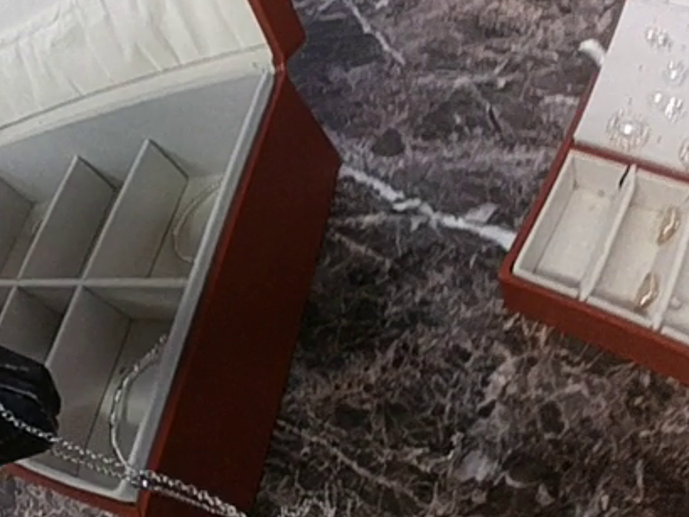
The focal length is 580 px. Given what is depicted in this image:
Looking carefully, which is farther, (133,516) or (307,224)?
(307,224)

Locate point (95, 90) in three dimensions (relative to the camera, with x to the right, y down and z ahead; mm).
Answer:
(-127, -90, 272)

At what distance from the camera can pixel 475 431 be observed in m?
0.178

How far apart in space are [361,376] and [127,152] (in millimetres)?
171

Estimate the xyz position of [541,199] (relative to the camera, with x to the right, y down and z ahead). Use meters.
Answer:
(0.067, -0.020, 0.187)

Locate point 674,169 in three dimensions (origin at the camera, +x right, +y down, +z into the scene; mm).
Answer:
(113, -32, 175)

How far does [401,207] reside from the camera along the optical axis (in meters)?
0.237

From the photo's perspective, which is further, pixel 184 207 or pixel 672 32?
pixel 184 207

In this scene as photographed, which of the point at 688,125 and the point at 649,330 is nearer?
the point at 649,330

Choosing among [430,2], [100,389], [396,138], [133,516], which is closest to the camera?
[133,516]

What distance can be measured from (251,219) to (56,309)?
13.8 cm

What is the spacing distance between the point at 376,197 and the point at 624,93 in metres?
0.111

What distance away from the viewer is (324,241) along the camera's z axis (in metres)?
0.243

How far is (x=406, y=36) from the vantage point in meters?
0.295

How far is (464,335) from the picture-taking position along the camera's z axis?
198 mm

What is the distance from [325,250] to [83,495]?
136mm

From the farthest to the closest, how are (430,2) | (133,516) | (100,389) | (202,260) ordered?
1. (430,2)
2. (100,389)
3. (202,260)
4. (133,516)

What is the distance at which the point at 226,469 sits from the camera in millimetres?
177

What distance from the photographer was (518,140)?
0.233m

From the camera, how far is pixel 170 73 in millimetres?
256

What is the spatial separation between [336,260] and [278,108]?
6.5 cm

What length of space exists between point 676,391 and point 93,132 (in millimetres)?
278

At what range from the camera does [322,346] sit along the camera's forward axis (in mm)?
217
